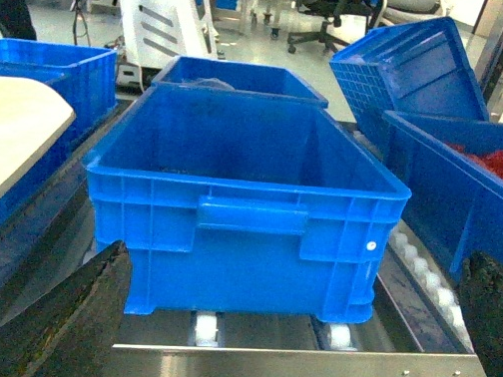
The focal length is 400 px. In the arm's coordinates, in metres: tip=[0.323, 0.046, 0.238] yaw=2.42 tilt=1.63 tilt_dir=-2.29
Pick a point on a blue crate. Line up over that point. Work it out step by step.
Blue crate: at (247, 204)
Spot straight below the gripper: below the image
Offset right in the image ≈ -0.002 m
Offset up in the image ≈ 0.230 m
Image right, in the arm's axes = (cos(yaw), sin(yaw)) = (cos(2.42), sin(2.42)) = (-0.751, 0.661)
Image up, in the arm's axes = (-sin(yaw), cos(yaw)) = (-0.661, -0.751)
Move = offset right × image right + offset up × image up = -0.002 × (-0.751, 0.661) + 0.230 × (-0.661, -0.751) = (-0.151, -0.174) m
New position = tip + move = (0.323, 0.046) + (-0.151, -0.174) = (0.172, -0.128) m
Distance to move = √((-0.151)² + (-0.174)²) = 0.230 m
Lined up to begin with (within 0.02 m)? 0.230 ≥ 0.02, so no
